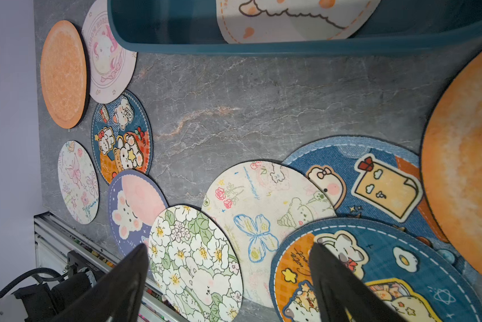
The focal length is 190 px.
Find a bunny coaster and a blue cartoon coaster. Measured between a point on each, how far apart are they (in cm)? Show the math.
Bunny coaster: pixel (261, 200), depth: about 23.1 cm
Blue cartoon coaster: pixel (122, 142), depth: about 34.7 cm
Offset in the image plane: about 24.3 cm
Depth offset = 34.7 - 23.1 = 11.6 cm
Distance = sqrt(offset in the image plane^2 + depth offset^2) = sqrt(24.3^2 + 11.6^2) = 26.9 cm
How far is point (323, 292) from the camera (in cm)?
8.2
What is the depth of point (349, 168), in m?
0.187
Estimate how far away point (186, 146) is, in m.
0.278
